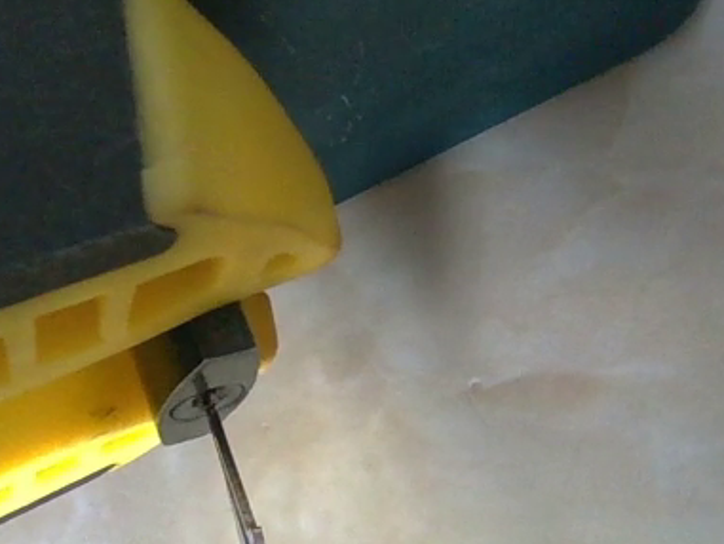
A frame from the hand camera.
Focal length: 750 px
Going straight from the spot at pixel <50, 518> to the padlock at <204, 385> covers 10 cm.
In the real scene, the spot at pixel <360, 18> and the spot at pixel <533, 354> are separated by 6 cm, point to point.
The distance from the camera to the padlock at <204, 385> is 10 cm.
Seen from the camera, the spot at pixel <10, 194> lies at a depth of 7 cm.
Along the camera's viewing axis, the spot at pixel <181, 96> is 8 cm out.
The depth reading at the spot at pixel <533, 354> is 12 cm.
